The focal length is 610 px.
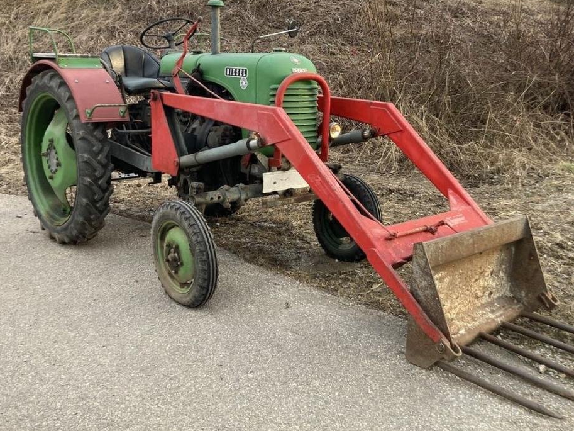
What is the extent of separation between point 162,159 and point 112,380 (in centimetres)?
157

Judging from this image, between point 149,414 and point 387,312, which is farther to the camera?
point 387,312

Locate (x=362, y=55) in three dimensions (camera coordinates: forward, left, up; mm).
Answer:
(7608, -960, 2032)

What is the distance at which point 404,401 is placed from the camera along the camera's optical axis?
2431 millimetres

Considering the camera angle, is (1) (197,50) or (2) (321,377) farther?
(1) (197,50)

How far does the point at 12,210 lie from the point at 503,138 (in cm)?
495

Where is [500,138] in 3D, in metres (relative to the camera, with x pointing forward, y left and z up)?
(6.53, -2.32, 0.84)

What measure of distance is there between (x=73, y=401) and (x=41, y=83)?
277 centimetres

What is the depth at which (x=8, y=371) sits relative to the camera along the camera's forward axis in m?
2.71

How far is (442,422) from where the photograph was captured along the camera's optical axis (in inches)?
90.9

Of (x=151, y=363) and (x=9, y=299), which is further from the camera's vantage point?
(x=9, y=299)

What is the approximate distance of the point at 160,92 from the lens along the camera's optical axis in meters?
3.75

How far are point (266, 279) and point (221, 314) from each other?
1.75 ft

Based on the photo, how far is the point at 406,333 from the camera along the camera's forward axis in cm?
294

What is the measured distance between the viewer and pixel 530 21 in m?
7.56

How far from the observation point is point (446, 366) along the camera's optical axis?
2.65 m

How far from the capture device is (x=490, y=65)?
6.94m

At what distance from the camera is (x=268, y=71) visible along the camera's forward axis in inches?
135

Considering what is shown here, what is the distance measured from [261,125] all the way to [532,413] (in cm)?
180

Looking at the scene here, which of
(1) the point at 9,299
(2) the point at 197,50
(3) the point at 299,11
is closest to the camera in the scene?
(1) the point at 9,299

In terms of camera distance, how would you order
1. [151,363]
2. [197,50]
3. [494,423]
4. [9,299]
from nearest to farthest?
[494,423] → [151,363] → [9,299] → [197,50]

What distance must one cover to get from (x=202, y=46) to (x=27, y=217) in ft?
15.4

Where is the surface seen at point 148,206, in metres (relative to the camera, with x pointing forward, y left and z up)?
(5.46, 1.24, 0.09)
